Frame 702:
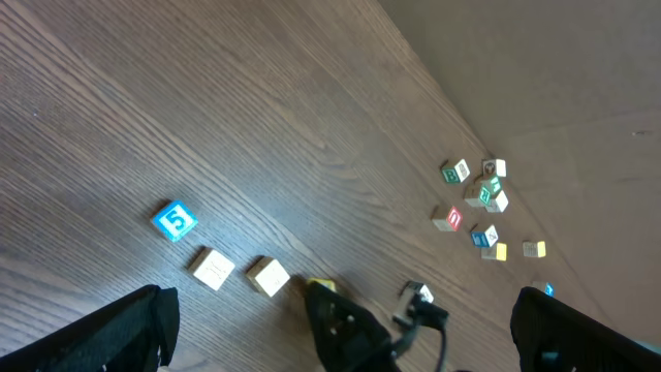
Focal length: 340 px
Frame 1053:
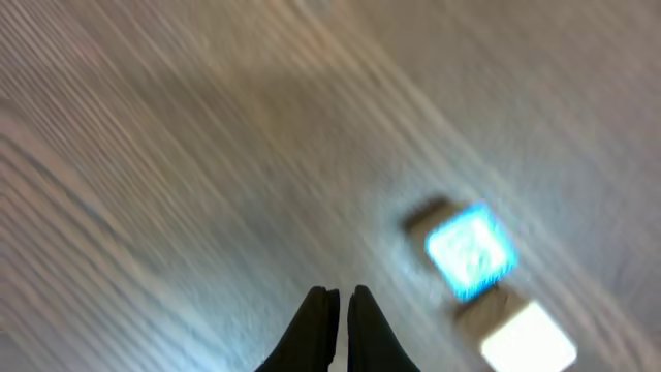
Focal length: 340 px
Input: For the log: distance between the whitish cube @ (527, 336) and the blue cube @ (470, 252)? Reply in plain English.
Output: That's roughly 1.7 inches.
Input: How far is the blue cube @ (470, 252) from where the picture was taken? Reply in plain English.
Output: Close to 5.6 inches.
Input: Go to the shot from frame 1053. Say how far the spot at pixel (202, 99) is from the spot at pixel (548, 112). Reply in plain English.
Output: Best guess: 6.9 inches.
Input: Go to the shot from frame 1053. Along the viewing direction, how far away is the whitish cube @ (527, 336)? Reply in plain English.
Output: Around 5.5 inches.
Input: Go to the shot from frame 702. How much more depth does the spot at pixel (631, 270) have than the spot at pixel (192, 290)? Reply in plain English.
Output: Roughly 14.0 inches.
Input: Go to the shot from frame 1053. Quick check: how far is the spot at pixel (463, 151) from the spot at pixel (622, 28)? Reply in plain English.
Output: Just about 4.0 inches.
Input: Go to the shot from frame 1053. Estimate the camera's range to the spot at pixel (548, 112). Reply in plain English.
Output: Around 6.6 inches.
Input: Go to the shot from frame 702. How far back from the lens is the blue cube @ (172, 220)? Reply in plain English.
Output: I'd estimate 12.3 inches.
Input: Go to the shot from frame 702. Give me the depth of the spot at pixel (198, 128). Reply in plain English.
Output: The spot at pixel (198, 128) sits about 14.2 inches away.
